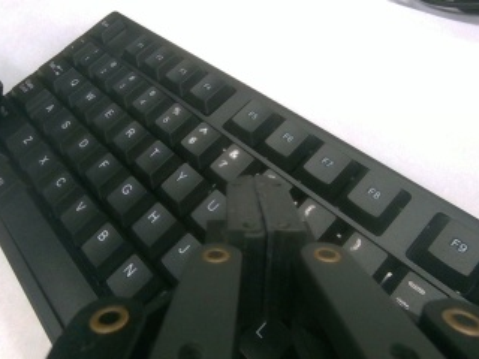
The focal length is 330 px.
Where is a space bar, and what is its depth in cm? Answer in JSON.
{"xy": [69, 293], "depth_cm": 11.9}
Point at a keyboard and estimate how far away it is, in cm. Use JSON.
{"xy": [99, 168], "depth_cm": 14.2}
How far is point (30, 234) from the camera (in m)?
0.136
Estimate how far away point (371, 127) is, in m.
0.150
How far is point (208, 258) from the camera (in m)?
0.068
